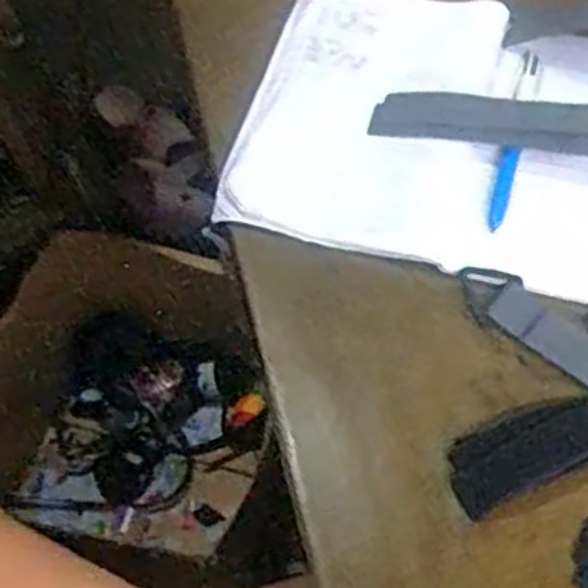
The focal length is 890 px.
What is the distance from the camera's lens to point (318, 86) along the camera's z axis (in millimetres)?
614

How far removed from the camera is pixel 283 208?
1.820ft

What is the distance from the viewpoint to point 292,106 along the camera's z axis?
0.606 meters

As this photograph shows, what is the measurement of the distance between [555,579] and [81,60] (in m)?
0.796

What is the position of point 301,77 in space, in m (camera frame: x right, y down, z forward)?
(0.006, -0.149, 0.622)

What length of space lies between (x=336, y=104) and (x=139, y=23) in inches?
17.54

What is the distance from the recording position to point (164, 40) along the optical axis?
100.7cm

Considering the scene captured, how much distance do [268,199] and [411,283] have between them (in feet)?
0.345

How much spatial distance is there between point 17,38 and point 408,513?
2.390 ft

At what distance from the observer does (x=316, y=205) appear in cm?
55.6

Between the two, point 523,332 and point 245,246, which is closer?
point 523,332

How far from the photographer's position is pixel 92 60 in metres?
1.035

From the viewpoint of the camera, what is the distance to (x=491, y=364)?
1.624ft

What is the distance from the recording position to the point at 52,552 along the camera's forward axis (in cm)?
36.9

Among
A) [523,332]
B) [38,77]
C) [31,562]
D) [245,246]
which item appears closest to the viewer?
[31,562]

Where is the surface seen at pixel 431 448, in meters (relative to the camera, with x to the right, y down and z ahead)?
(0.073, 0.082, 0.471)

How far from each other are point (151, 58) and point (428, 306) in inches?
25.64

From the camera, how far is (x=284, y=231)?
0.553 meters

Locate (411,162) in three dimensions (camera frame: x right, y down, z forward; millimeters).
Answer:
(75, -83, 570)

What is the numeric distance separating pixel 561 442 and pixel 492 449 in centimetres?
3.7

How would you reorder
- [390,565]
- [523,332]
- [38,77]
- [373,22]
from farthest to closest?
[38,77], [373,22], [523,332], [390,565]

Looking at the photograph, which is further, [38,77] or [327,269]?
[38,77]
